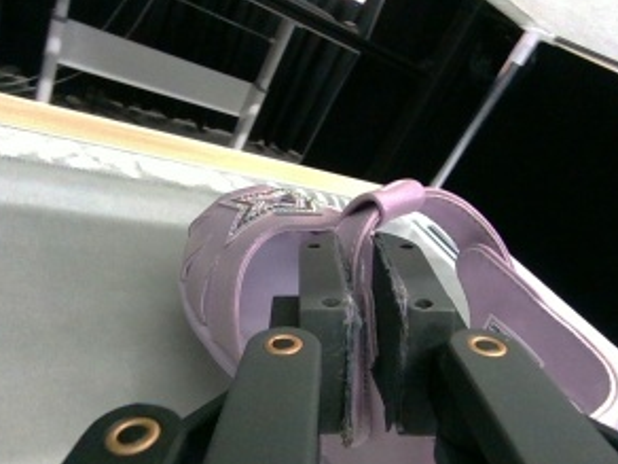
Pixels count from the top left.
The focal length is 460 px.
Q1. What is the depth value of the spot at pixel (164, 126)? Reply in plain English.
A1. The distance between the lens and the spot at pixel (164, 126) is 1.90 meters.

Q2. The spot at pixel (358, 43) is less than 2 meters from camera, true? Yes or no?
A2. yes

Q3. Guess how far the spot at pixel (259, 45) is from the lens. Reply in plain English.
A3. The z-distance from the camera to the spot at pixel (259, 45) is 1.86 meters.

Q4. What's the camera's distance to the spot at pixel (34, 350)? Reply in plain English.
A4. The distance between the lens and the spot at pixel (34, 350) is 0.16 meters.

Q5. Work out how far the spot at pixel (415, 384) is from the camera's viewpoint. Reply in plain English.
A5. In camera coordinates, the spot at pixel (415, 384) has a depth of 0.08 meters.

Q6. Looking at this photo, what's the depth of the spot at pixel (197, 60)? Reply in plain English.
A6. The estimated depth of the spot at pixel (197, 60) from the camera is 1.85 meters.

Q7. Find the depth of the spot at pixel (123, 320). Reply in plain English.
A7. The distance between the lens and the spot at pixel (123, 320) is 0.18 meters.

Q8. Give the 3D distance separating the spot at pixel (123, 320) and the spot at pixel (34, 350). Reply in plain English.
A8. The spot at pixel (123, 320) and the spot at pixel (34, 350) are 0.03 meters apart.

